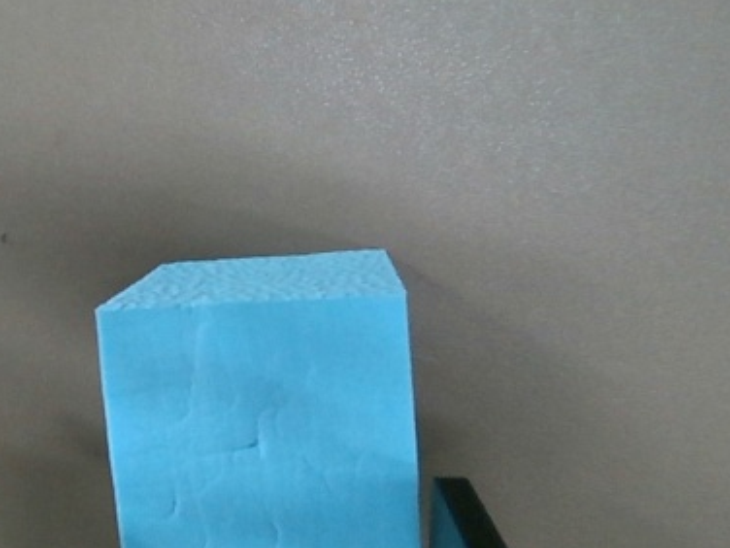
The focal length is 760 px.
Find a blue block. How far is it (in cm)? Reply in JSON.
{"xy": [259, 374], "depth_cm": 13.3}
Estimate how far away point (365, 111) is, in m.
0.190
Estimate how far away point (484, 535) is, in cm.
12.4
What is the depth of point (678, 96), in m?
0.183
